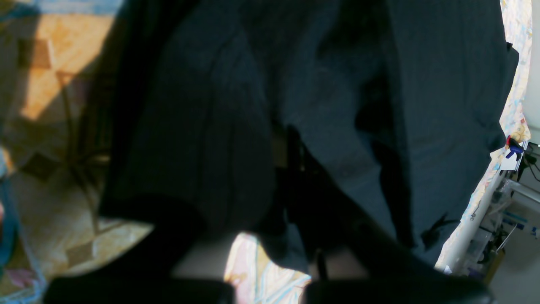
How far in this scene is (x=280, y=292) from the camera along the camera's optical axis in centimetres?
17.1

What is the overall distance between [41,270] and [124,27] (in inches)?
3.38

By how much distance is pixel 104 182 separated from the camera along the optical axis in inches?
3.01

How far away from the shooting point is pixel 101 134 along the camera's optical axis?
7.3cm

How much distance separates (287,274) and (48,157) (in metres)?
0.155

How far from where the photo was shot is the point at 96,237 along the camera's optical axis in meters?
0.079

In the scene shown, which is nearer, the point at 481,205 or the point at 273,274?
the point at 273,274

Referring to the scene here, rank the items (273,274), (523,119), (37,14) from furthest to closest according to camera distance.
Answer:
(523,119) > (273,274) > (37,14)

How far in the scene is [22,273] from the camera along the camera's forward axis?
0.074m

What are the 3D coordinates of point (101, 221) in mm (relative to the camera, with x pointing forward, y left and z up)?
(79, 60, -23)

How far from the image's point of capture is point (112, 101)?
0.237 ft

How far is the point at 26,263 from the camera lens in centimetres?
7.4

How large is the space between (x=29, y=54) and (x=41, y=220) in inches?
2.02

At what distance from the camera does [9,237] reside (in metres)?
0.069

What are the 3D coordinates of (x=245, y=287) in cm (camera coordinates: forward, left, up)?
(14.8, 1.9, -8.6)

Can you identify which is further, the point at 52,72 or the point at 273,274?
the point at 273,274

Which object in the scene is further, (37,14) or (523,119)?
(523,119)

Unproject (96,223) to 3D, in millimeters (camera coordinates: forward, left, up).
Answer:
(78, 61, -24)

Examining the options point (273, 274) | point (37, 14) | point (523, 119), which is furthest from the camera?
point (523, 119)

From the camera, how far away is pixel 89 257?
3.10 inches

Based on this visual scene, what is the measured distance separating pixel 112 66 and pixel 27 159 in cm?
3.8

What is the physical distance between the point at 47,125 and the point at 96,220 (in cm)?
3.4
